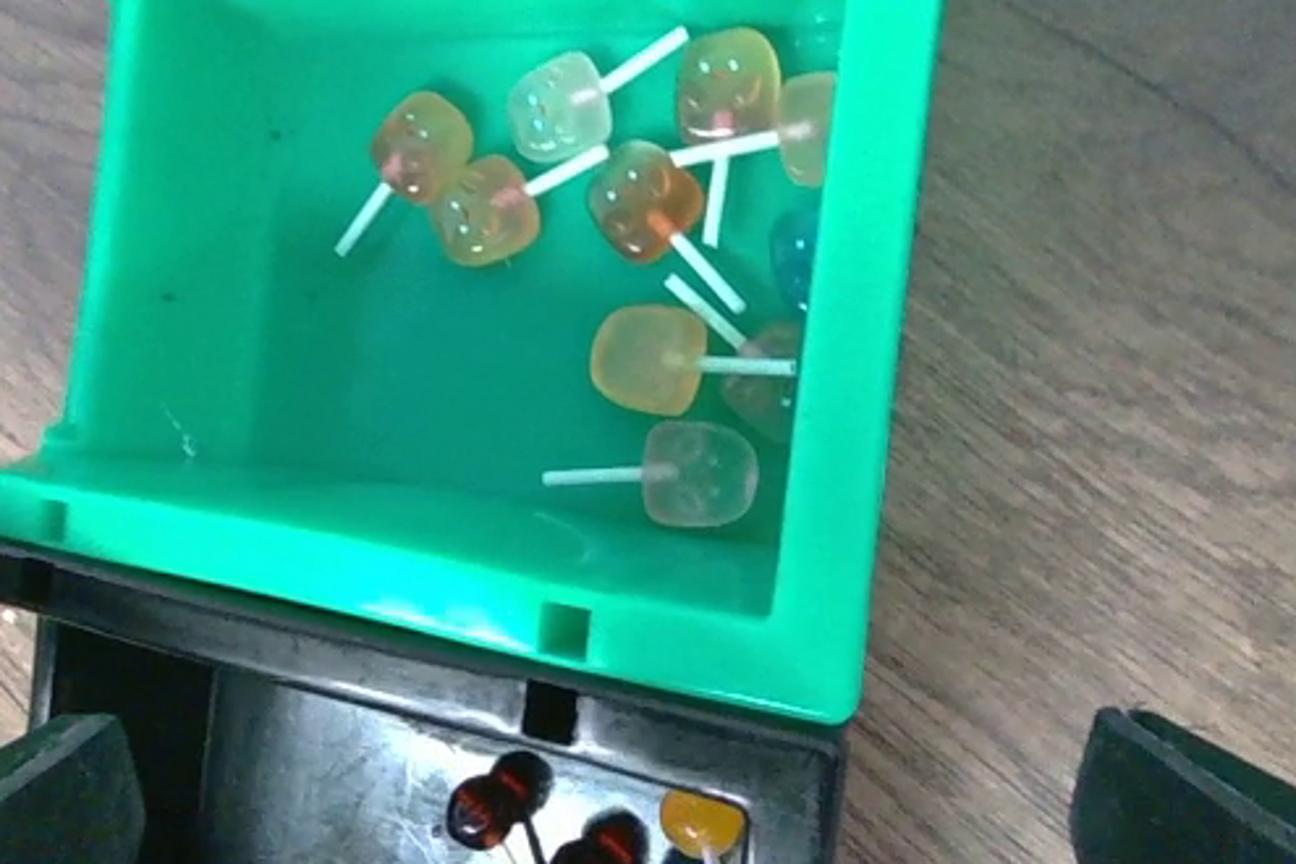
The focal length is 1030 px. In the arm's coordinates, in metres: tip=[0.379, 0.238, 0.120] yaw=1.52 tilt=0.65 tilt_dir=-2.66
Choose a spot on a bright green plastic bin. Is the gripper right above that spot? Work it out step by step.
Bright green plastic bin: at (305, 425)
Spot straight below the gripper: (679, 727)
Offset right in the image ≈ -0.111 m
Offset up in the image ≈ 0.045 m
Image right, in the arm's axes = (cos(yaw), sin(yaw)) = (cos(1.52), sin(1.52)) = (0.051, 0.999)
Image up, in the arm's axes = (-sin(yaw), cos(yaw)) = (-0.999, 0.051)
Move = offset right · image right + offset up · image up = -0.111 · (0.051, 0.999) + 0.045 · (-0.999, 0.051) = (-0.051, -0.109) m
Target = tip + move = (0.379, 0.238) + (-0.051, -0.109) = (0.328, 0.129) m
Distance to move = √((-0.051)² + (-0.109)²) = 0.120 m
Lined up (within 0.02 m)? 0.120 ≥ 0.02, so no
